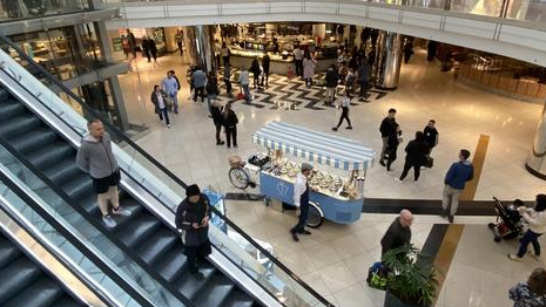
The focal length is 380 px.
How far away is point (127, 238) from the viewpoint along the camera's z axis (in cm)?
488

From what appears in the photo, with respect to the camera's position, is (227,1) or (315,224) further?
(227,1)

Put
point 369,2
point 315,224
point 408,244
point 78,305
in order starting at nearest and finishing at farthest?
point 78,305
point 408,244
point 315,224
point 369,2

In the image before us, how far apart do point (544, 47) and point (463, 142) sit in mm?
3604

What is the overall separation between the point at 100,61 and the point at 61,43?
1125 millimetres

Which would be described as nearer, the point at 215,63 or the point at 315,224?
the point at 315,224

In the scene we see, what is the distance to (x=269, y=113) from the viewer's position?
493 inches

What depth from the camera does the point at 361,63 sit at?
13403mm

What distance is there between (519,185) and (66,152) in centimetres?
905

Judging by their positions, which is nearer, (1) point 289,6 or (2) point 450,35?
(2) point 450,35

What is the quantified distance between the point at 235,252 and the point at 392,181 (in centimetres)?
484

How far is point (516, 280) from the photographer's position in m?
5.88

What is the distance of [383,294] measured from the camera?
5.83 meters

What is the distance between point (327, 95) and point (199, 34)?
5.36 m

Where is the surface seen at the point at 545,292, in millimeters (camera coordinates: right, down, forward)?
(3256, 1665, 4246)

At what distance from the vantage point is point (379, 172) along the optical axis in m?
9.04

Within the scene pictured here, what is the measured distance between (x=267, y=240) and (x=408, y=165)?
3.66 metres

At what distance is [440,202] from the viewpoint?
25.9 feet

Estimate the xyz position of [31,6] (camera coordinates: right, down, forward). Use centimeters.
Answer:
(-527, -326, 880)

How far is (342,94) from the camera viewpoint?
14140 mm

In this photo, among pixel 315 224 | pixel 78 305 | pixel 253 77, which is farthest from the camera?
pixel 253 77

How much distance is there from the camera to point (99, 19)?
394 inches

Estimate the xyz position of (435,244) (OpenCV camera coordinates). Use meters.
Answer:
(3.01, 1.68, 6.76)
